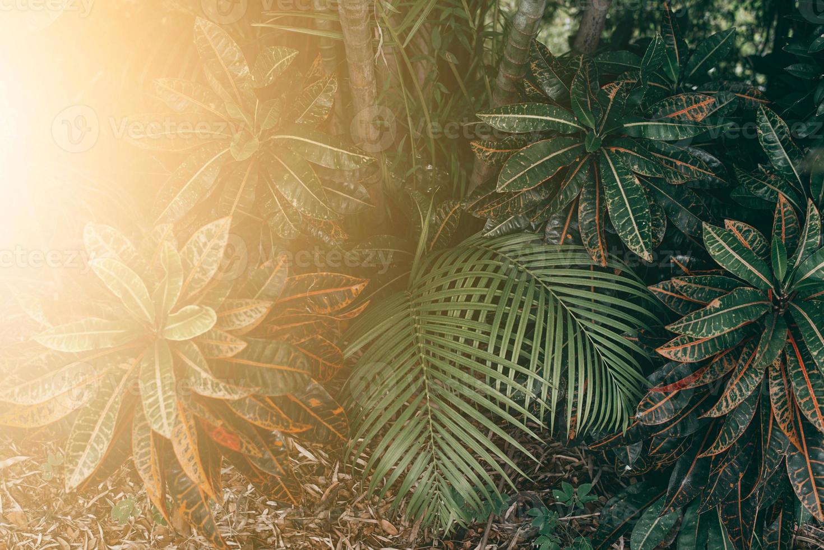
[request] What would you say the width of the croton plant located at (x=598, y=154) is? Give it in m. A rough figure will do.
[reply] 0.6 metres.
[request] Any idea how wide the leaf cluster rosette located at (x=253, y=142) is? Give it in m. A rough figure will do.
[reply] 0.5 metres.
[request] How much length does the orange veined leaf located at (x=96, y=429) have? Give it in m. A rough figure will do.
[reply] 0.3 metres.
[request] Is the orange veined leaf located at (x=96, y=429)'s width under 0.2 metres?
[reply] Yes.
[request] Looking at this photo, what's the depth of the orange veined leaf located at (x=96, y=429)? Give it in m. A rough figure will do.
[reply] 1.2 metres.
